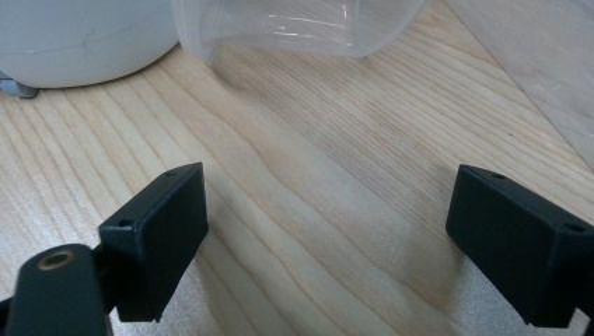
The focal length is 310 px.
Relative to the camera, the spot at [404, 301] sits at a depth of nine centimetres.
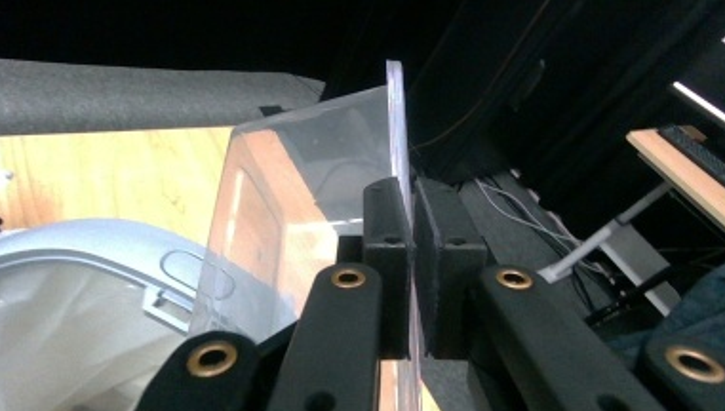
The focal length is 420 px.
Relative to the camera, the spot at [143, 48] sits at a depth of one hundred thirty-six centimetres.
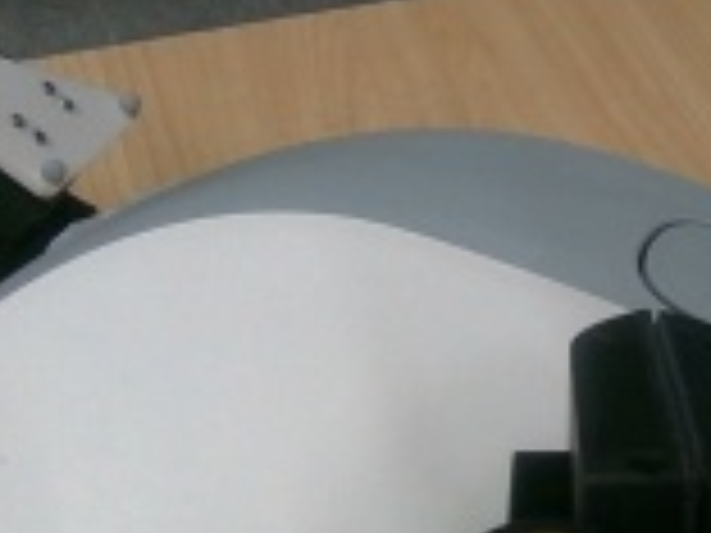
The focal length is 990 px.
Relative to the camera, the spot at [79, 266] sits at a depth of fourteen centimetres.
